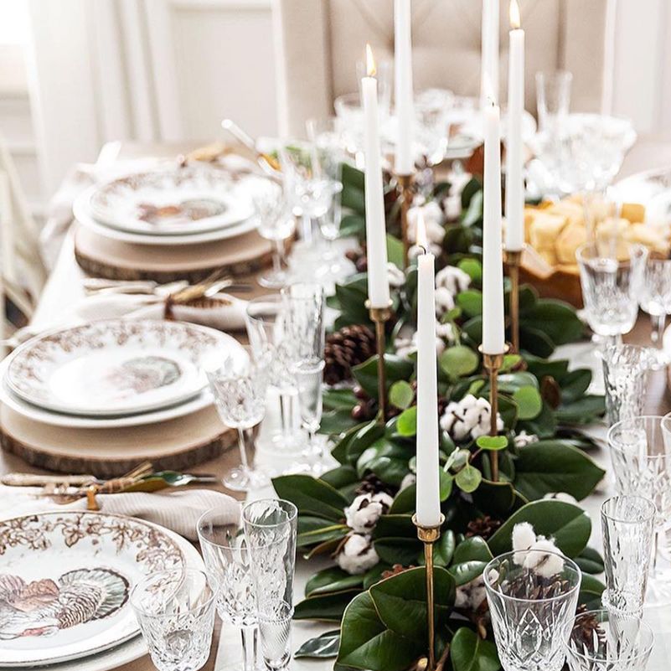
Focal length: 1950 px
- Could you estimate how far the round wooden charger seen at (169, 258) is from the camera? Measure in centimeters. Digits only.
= 284.5
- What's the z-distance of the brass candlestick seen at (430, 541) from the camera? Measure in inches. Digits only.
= 65.8
